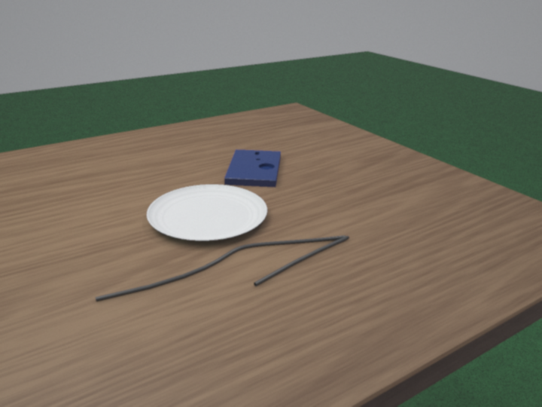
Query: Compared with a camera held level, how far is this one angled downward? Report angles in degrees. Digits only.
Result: 27
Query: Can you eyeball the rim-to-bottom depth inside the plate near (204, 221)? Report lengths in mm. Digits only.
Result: 8
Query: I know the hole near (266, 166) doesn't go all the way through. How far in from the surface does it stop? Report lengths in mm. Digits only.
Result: 5
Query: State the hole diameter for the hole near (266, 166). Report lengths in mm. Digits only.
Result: 23
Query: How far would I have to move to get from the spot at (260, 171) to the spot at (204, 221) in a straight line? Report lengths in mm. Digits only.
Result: 144
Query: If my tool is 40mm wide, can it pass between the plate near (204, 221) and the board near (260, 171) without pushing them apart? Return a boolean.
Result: false
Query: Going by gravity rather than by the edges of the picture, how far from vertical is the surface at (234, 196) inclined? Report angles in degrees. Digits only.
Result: 73
